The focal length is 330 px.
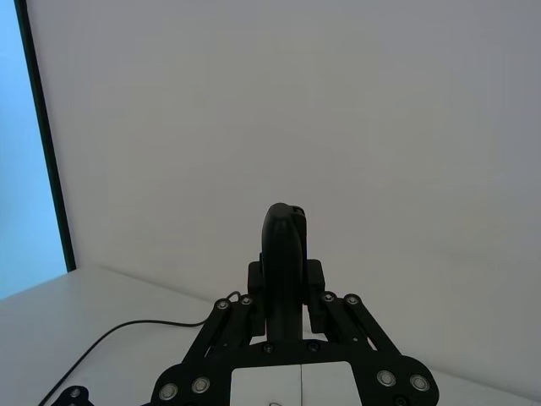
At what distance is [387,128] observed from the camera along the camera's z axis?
0.421 metres

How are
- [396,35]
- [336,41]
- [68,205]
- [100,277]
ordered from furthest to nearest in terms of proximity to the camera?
[68,205] → [100,277] → [336,41] → [396,35]

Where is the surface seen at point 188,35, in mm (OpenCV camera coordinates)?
(-134, -267, 525)

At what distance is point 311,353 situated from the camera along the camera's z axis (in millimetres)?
109

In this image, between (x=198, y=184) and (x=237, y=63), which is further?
(x=198, y=184)

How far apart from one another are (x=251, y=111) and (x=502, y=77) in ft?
1.044

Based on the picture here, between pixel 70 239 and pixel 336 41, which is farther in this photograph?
pixel 70 239

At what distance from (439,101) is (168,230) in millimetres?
517

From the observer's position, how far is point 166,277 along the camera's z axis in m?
0.702

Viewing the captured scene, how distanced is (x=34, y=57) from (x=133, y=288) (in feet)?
1.824

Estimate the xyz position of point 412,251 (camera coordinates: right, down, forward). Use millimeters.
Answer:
(188, 65, 443)

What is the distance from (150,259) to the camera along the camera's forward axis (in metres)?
0.712

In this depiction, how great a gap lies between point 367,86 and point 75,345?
58.3 cm

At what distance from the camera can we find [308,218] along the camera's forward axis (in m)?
0.506

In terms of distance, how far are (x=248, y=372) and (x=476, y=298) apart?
0.420 meters

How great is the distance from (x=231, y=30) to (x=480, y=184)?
0.398 m

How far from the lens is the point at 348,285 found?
0.501 meters

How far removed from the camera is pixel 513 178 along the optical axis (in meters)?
0.370

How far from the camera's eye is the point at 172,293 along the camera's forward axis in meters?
0.665

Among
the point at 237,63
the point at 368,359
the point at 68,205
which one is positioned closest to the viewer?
the point at 368,359

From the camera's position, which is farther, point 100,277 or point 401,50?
point 100,277

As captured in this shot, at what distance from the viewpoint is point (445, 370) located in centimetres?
45.5

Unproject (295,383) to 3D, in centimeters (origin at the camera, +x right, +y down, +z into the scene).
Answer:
(0.7, 5.3, 9.7)
